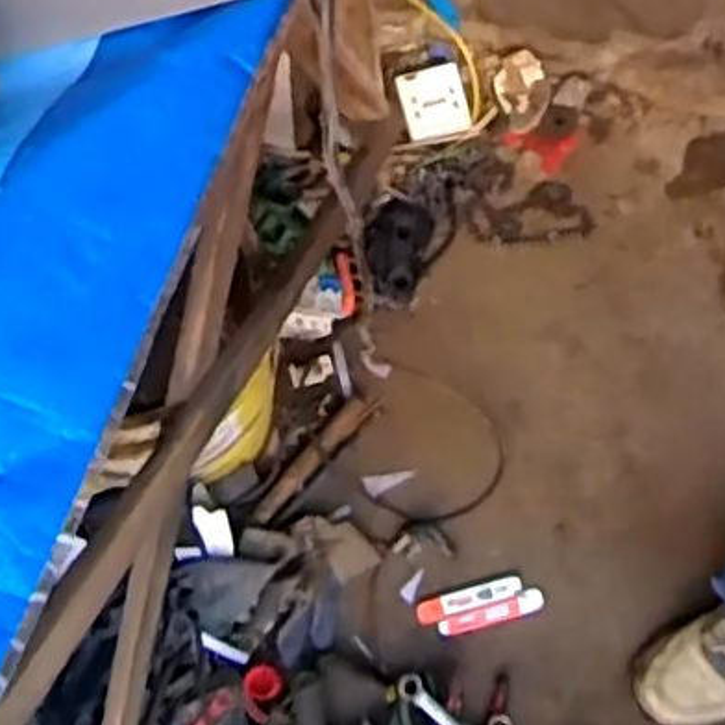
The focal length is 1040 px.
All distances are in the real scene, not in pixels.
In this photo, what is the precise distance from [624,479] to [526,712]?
32.4cm

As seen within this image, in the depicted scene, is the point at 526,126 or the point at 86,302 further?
the point at 526,126

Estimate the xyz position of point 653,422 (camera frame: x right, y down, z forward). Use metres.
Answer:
(0.350, 0.073, 1.258)

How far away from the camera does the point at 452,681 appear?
105.9cm

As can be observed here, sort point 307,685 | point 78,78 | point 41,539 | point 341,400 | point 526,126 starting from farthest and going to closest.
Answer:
point 526,126
point 341,400
point 307,685
point 78,78
point 41,539

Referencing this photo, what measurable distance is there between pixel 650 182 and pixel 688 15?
0.684 feet

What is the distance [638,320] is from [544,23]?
0.39m

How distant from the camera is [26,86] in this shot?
41.7cm

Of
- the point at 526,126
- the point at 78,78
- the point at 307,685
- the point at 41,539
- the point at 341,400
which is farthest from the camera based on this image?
the point at 526,126

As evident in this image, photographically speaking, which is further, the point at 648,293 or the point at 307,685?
the point at 648,293

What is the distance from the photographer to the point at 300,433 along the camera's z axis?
3.934ft

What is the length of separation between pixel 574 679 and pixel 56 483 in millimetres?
908

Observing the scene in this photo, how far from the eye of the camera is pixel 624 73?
136.1 cm

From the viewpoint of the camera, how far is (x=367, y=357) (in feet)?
4.10

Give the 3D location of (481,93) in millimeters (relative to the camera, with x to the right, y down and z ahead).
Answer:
(151, -339, 1354)

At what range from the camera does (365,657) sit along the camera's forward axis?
1.10 meters

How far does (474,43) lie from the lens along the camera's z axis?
52.98 inches

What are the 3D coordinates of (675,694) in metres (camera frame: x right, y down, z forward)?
(0.317, 0.336, 1.039)

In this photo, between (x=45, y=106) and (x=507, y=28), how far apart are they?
1033 mm

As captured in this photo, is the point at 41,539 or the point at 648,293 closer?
the point at 41,539

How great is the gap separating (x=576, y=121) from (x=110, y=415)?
107.9 cm

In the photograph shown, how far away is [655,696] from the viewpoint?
1036 millimetres

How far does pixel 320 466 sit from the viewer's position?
1.20m
